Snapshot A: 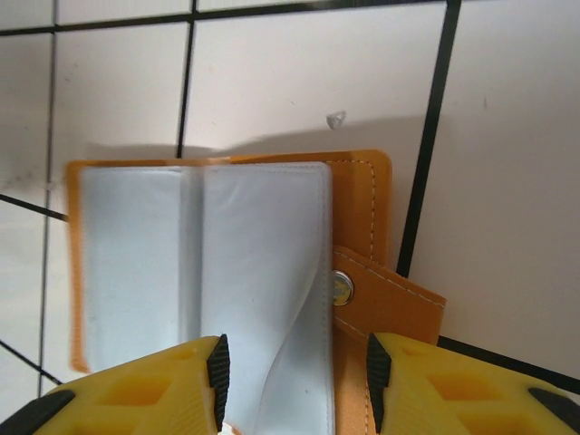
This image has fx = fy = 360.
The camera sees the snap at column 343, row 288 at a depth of 4 inches.
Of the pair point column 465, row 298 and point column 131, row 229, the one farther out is point column 131, row 229.
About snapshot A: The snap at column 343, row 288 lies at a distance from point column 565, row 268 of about 2 inches.
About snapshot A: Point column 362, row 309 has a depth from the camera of 4 inches.
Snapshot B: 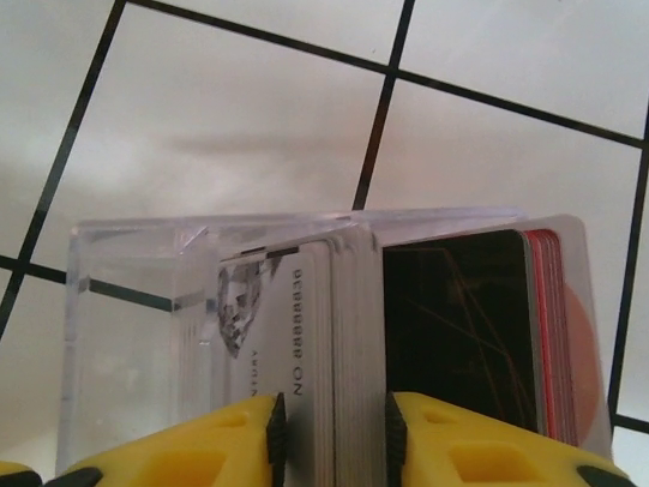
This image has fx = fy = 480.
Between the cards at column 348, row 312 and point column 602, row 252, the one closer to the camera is the cards at column 348, row 312.
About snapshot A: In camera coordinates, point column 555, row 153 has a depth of 4 inches.
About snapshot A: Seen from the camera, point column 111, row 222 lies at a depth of 6 inches.
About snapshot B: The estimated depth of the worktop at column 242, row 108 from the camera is 6 inches.
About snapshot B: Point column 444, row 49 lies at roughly 7 inches from the camera.
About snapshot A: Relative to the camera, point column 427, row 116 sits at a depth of 4 inches.
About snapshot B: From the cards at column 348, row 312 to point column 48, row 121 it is 5 inches.
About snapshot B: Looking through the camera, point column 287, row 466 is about 4 inches away.
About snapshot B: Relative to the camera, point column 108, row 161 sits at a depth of 6 inches.
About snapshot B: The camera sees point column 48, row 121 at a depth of 6 inches.
